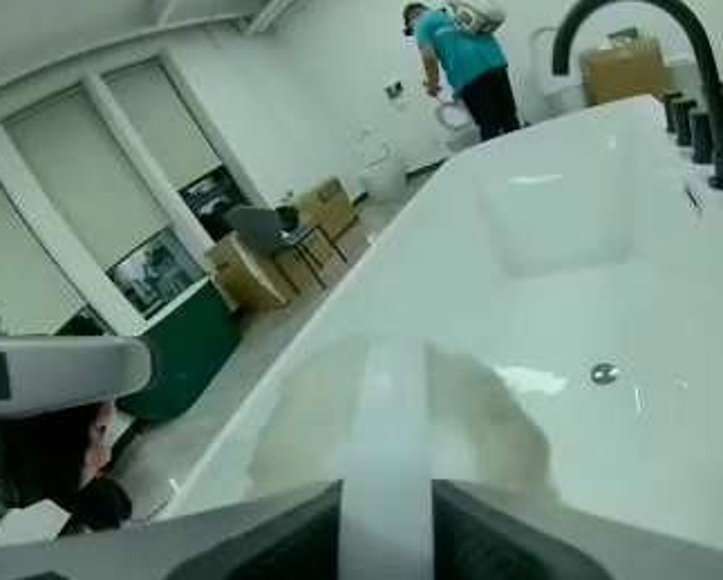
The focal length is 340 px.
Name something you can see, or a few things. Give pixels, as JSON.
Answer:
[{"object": "cloth", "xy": [287, 422]}]

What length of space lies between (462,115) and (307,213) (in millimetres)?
1731

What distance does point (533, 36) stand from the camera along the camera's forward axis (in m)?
2.365

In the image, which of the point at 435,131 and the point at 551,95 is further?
the point at 435,131

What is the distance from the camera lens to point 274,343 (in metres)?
2.126

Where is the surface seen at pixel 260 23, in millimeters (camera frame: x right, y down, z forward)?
(-1130, -2853, 3147)

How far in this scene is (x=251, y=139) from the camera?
3281mm

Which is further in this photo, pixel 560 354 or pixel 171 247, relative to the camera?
pixel 171 247

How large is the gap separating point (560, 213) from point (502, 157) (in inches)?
10.96

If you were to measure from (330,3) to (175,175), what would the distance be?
240.7 centimetres

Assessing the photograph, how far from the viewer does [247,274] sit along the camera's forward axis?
2496 millimetres

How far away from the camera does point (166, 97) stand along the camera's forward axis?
2.839 meters

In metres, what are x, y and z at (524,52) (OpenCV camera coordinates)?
(1.437, -2.223, 2.587)

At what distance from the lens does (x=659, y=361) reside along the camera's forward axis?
0.534 metres

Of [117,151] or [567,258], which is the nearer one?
[567,258]

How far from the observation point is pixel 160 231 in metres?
2.753

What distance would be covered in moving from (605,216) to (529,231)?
259 millimetres

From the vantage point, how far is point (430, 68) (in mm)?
2244
